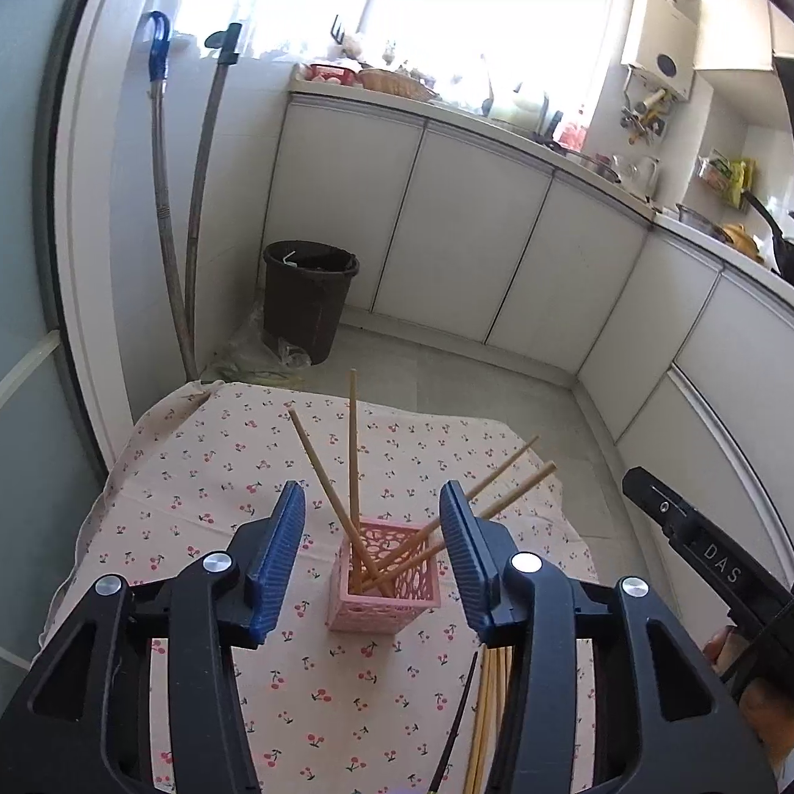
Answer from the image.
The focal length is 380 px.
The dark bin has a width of 219 millimetres.
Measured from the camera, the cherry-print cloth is 416 millimetres away.
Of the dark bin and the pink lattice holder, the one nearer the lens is the pink lattice holder.
